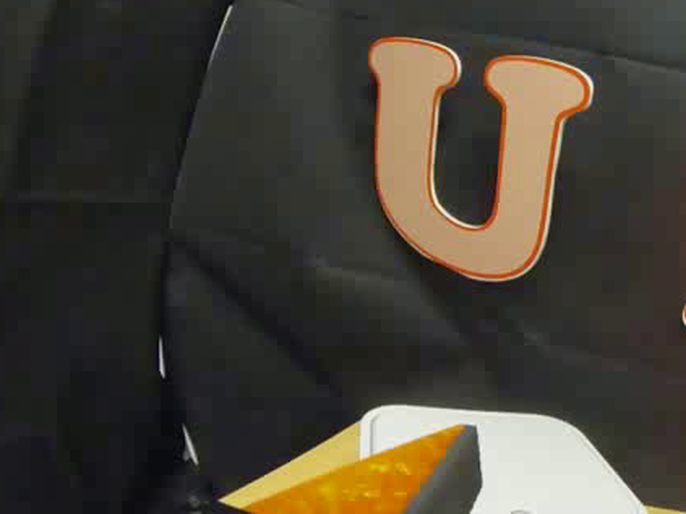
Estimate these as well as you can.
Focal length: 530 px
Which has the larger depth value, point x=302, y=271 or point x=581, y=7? point x=302, y=271
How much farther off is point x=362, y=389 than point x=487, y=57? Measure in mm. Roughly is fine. 298 millimetres
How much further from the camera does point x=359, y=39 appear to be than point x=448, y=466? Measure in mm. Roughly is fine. 607 millimetres
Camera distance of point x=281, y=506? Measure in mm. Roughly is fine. 114 millimetres
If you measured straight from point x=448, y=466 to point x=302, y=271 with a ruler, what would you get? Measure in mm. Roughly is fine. 750 millimetres
